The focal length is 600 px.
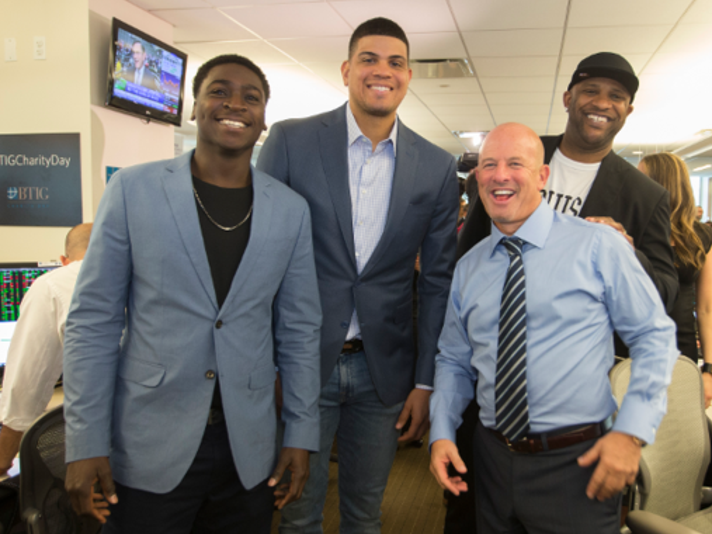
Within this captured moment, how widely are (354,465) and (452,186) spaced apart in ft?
2.93

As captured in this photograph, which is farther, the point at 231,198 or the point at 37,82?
the point at 37,82

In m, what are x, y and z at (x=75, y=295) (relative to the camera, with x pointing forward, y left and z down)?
(1.30, 0.62, 0.06)

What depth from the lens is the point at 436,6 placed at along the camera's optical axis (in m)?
4.57

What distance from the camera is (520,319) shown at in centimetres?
148

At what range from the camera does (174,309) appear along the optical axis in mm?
1329

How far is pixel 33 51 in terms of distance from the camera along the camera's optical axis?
4.01 metres

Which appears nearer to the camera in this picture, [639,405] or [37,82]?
[639,405]

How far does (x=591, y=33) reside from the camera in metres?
5.20

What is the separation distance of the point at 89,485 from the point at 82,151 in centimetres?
327

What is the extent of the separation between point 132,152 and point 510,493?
3918 millimetres

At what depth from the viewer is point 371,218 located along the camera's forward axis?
1.75m

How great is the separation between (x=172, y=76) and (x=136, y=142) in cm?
65

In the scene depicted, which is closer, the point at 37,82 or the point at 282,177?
the point at 282,177

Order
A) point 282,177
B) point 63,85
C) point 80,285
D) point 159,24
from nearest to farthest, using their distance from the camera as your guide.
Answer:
point 80,285 → point 282,177 → point 63,85 → point 159,24

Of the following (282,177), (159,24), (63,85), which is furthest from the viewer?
(159,24)

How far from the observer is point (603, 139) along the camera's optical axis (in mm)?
1953

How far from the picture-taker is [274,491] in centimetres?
152

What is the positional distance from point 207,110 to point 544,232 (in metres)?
0.88

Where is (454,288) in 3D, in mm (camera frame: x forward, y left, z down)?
(1710, -274, 62)

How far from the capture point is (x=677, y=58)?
6.06m

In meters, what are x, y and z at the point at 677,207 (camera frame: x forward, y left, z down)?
(2.70, -1.39, -0.26)

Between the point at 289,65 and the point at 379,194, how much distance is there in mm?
5086
